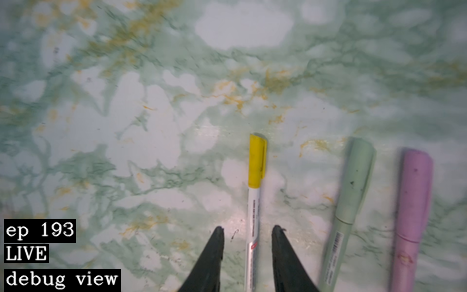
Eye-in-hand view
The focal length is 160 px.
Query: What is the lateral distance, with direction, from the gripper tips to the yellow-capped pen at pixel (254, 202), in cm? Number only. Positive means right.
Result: 1.0
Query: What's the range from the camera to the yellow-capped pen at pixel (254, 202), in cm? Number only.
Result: 14.4
